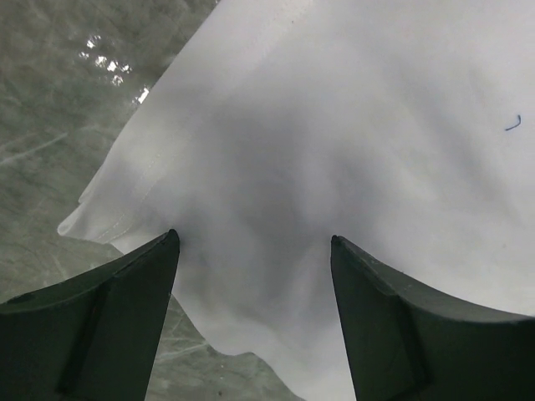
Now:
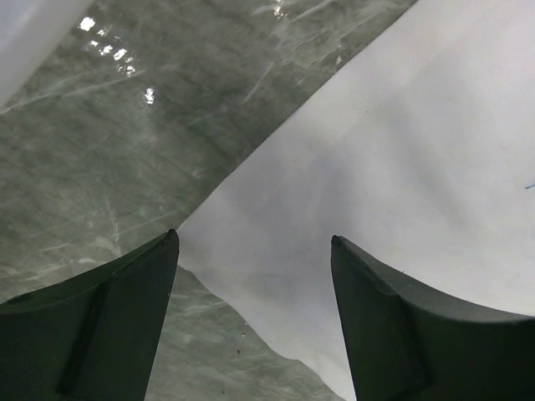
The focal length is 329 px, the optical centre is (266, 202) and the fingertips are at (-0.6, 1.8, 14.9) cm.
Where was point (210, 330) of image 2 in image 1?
[186, 374]
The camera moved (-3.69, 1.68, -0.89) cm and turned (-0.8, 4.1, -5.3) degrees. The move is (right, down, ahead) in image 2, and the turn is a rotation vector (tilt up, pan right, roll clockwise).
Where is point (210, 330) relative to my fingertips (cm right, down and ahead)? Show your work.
Match in image 1: (186, 374)
Lens distortion: small
Without the rotation = (186, 374) rotated by (0.8, -4.1, 5.3) degrees = (146, 363)
Disparity in x = 146 - 210 = -64 px
Pixels from centre = 146 - 266 = -120 px
Depth = (focal length * move right - pixels from centre * move ahead) / disparity = (329 * (-3.69) - (-120) * (-0.89)) / (-64) = (-1214.01 - 106.8) / (-64) = -1320.81 / (-64) = 20.6 cm
Right of the camera = (x - centre x) * depth / focal length = (210 - 266) * 20.6 / 329 = -3.5 cm
Down from the camera = (y - centre y) * depth / focal length = (330 - 202) * 20.6 / 329 = 8.0 cm
From the fingertips = (right, down, depth) - fingertips = (-3.5, 8.0, 20.6) - (-0.6, 1.8, 14.9) = (-2.9, 6.2, 5.7) cm
Between the fingers? no
